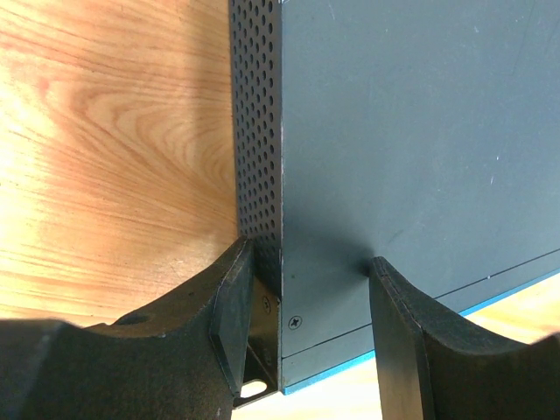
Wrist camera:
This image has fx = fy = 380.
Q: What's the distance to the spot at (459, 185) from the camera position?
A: About 16 cm
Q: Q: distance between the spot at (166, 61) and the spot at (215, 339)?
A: About 10 cm
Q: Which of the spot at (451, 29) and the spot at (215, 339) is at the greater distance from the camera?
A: The spot at (451, 29)
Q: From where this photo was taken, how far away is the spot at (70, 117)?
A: About 13 cm
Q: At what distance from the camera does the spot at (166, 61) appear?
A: About 13 cm
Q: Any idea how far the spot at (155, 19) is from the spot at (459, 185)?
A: About 13 cm
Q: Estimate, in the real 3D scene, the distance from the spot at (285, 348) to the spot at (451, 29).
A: About 13 cm
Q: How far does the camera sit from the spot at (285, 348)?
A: About 14 cm
